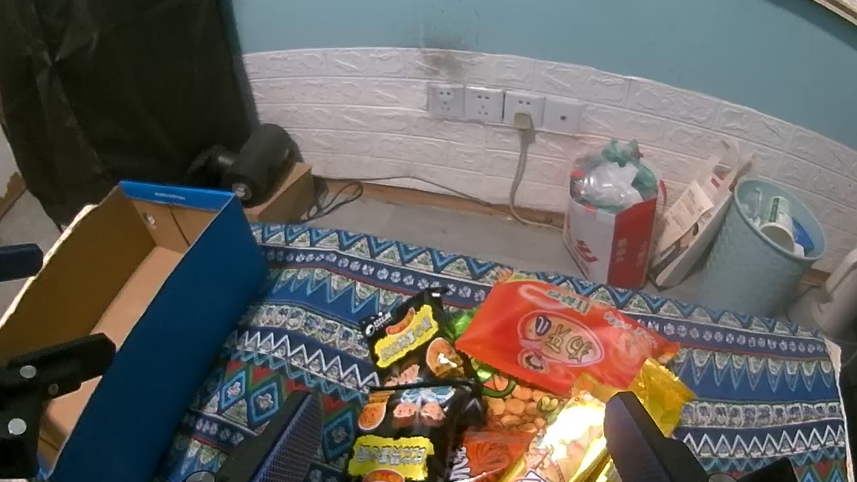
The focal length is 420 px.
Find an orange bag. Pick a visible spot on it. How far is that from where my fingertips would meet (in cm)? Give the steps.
Where the fingertips would meet: pixel (468, 403), depth ~ 12.9 cm
Orange bag: pixel (537, 331), depth ~ 30.5 cm
Forward = object depth - fingertip depth = 30.5 - 12.9 = 17.6 cm
Right of the fingertips ~ 5.2 cm
Down from the fingertips ~ -0.5 cm
Straight-line distance = sqrt(forward**2 + right**2 + down**2) = sqrt(17.6**2 + 5.2**2 + (-0.5)**2) = 18.4 cm
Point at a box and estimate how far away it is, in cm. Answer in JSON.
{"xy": [155, 304], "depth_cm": 26.5}
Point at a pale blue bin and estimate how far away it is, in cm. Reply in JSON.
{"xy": [752, 276], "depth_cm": 69.2}
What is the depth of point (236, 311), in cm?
37.9
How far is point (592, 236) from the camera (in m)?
0.754
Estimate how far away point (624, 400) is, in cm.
10.2
